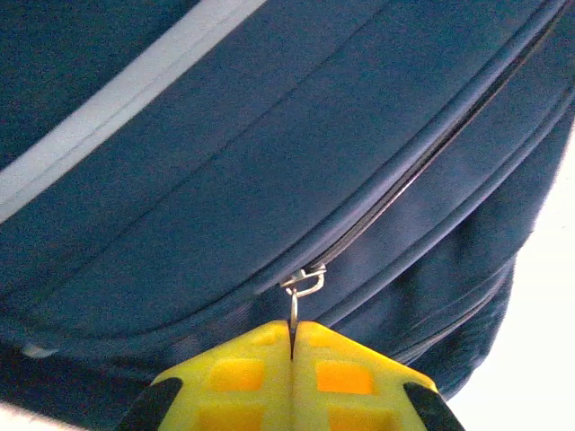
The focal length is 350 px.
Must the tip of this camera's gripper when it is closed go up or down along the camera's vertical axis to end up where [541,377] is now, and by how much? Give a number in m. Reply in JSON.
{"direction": "down", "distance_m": 0.072}

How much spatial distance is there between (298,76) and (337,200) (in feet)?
0.111

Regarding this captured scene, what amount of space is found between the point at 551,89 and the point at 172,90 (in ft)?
0.417

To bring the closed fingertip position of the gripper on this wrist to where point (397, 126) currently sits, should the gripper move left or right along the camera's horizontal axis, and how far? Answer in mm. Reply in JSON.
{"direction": "right", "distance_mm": 29}

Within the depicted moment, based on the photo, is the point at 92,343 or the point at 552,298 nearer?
the point at 92,343

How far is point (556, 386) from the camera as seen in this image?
0.229 m

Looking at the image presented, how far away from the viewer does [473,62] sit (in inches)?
3.85

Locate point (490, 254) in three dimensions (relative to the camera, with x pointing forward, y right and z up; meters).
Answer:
(0.153, 0.089, -0.017)

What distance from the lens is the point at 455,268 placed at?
0.511 ft

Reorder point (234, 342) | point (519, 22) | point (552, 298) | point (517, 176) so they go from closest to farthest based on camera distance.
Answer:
point (234, 342) < point (519, 22) < point (517, 176) < point (552, 298)

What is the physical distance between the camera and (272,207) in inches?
3.69

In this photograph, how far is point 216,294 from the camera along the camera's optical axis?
0.309 feet

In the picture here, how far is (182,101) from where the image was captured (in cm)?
8.6

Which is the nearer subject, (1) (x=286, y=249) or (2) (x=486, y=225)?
(1) (x=286, y=249)

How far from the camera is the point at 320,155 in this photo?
0.094 meters

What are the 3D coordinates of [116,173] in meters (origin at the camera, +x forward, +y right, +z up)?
(0.086, -0.043, 0.010)

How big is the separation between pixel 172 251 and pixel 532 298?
24.2 cm

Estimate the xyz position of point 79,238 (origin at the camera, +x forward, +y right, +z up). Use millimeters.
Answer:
(88, -53, -6)

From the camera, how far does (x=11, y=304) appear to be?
86 millimetres

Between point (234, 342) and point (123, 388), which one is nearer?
point (234, 342)

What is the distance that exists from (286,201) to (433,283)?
9.6 cm

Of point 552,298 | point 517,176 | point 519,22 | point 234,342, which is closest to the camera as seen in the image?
point 234,342

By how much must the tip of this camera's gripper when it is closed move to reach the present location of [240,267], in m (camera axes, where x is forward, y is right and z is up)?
(0.001, -0.014, 0.020)

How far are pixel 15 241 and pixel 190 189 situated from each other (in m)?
0.044

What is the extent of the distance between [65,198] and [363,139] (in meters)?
0.078

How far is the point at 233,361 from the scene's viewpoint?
0.071 metres

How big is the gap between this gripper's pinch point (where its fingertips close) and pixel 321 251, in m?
0.027
